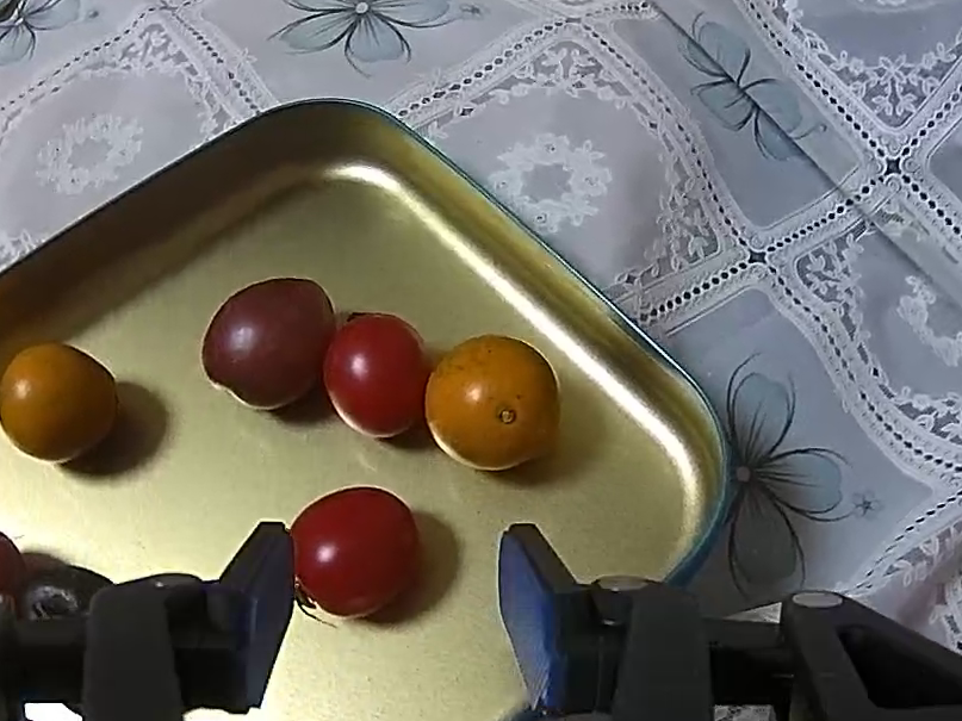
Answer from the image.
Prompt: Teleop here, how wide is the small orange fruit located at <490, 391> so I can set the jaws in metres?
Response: 0.037

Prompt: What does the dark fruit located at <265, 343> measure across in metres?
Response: 0.036

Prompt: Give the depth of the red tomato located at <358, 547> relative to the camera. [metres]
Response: 0.225

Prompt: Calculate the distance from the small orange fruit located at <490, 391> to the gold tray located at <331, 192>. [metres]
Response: 0.117

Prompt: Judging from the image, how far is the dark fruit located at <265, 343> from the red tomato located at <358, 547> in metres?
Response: 0.069

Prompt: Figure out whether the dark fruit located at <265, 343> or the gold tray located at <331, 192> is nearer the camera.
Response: dark fruit

